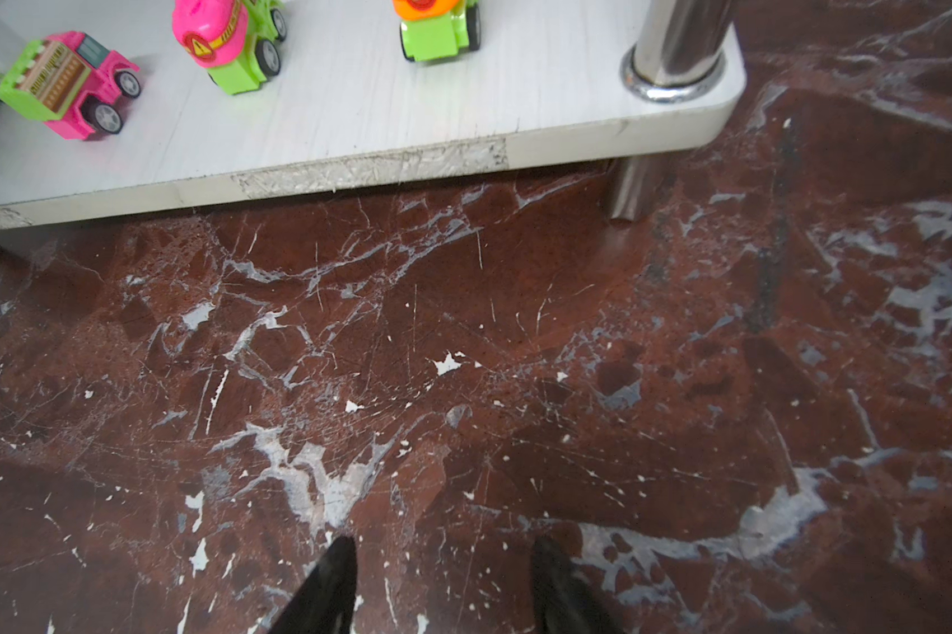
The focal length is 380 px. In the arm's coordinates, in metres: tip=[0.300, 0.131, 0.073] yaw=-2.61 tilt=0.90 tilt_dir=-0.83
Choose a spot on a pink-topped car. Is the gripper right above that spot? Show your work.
Pink-topped car: at (227, 40)
Spot straight below the gripper: (474, 538)
Error right in the picture ≈ -0.080 m
Error up in the picture ≈ 0.176 m
Picture right, in the arm's axes = (cos(yaw), sin(yaw)) = (cos(-2.61), sin(-2.61)) = (-0.862, -0.507)
Picture up, in the arm's axes = (-sin(yaw), cos(yaw)) = (0.507, -0.862)
Move = error right * picture right + error up * picture up = -0.080 * (-0.862, -0.507) + 0.176 * (0.507, -0.862) = (0.158, -0.111) m
Target = tip + move = (0.300, 0.131) + (0.158, -0.111) = (0.458, 0.020) m
Distance to move = sqrt(0.158^2 + (-0.111)^2) = 0.193 m
Lined up (within 0.02 m)? 0.193 >= 0.02, so no
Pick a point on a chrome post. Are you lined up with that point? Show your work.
Chrome post: at (672, 51)
Spot straight below the gripper: (474, 538)
Error right in the picture ≈ 0.078 m
Error up in the picture ≈ 0.129 m
Picture right, in the arm's axes = (cos(yaw), sin(yaw)) = (cos(-2.61), sin(-2.61)) = (-0.862, -0.507)
Picture up, in the arm's axes = (-sin(yaw), cos(yaw)) = (0.507, -0.862)
Move = error right * picture right + error up * picture up = 0.078 * (-0.862, -0.507) + 0.129 * (0.507, -0.862) = (-0.002, -0.151) m
Target = tip + move = (0.300, 0.131) + (-0.002, -0.151) = (0.298, -0.020) m
Distance to move = sqrt((-0.002)^2 + (-0.151)^2) = 0.151 m
Lined up (within 0.02 m)? 0.151 >= 0.02, so no
